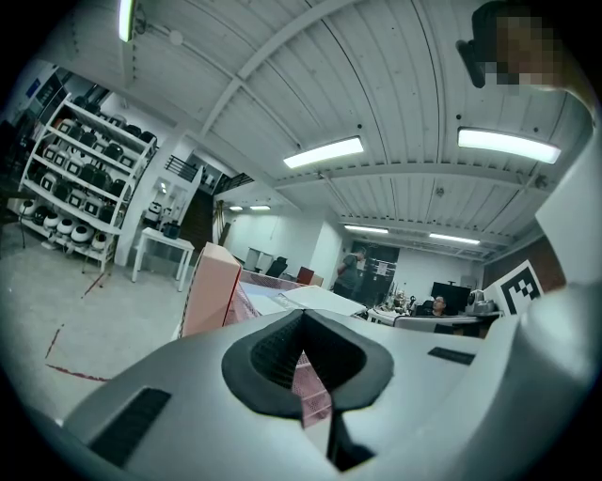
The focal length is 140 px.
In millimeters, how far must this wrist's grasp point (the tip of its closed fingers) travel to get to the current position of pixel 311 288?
342

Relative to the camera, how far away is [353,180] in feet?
8.201

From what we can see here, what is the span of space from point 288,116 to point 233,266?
2.193m

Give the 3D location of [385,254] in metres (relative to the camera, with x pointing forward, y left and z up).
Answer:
(4.406, -2.824, -0.482)

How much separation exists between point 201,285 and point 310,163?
272.6 centimetres

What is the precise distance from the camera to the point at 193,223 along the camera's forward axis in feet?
12.953

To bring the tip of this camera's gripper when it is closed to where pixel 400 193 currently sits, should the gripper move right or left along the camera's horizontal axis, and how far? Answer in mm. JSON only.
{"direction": "right", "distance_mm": 1865}

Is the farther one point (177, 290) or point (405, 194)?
point (405, 194)

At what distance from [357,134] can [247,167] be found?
2308mm

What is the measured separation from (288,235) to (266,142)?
2625 millimetres

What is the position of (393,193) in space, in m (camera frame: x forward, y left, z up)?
(2.314, -1.712, 0.879)

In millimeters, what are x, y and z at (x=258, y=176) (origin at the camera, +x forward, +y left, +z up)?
(3035, 1006, 1477)

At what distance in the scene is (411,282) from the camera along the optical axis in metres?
3.828

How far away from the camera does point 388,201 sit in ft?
8.816

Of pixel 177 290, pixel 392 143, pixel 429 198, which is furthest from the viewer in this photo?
pixel 429 198

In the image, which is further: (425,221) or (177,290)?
(425,221)

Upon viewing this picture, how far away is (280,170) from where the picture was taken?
2930 mm

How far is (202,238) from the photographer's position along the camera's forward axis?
4.080 meters

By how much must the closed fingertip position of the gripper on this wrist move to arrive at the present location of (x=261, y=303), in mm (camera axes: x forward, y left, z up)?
(171, 95, -83)

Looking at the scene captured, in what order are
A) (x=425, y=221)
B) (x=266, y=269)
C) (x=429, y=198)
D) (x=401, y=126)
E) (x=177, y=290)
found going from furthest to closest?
(x=266, y=269) > (x=425, y=221) > (x=429, y=198) > (x=177, y=290) > (x=401, y=126)

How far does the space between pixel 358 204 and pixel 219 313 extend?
3.571 m

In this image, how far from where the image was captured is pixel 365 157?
1866 mm

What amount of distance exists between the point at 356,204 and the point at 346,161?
4.686 feet

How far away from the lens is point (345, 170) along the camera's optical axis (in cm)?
223.9

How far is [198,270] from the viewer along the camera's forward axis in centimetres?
18.0

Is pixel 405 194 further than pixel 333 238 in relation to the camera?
No

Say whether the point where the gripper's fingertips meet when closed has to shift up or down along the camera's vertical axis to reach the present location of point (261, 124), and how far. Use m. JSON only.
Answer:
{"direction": "up", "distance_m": 1.849}
